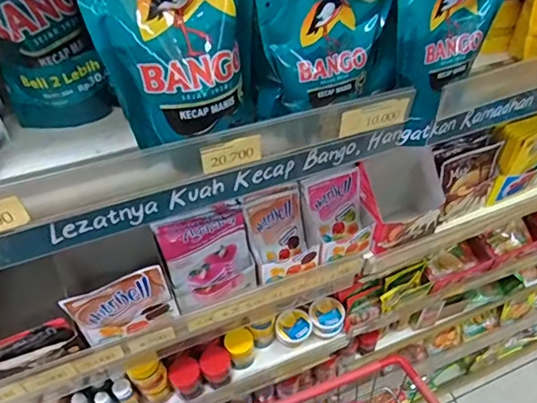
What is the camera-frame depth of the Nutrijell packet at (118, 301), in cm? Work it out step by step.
Edge pixels: (73, 322), (168, 284)
Actual size across the view ≈ 11.0 cm
Apparent size = √((168 − 73)² + (322 − 284)²) = 102 px
Focal length ≈ 480 px
Depth = focal length × actual size / apparent size = 480 × 11.0 / 102 = 51.8 cm
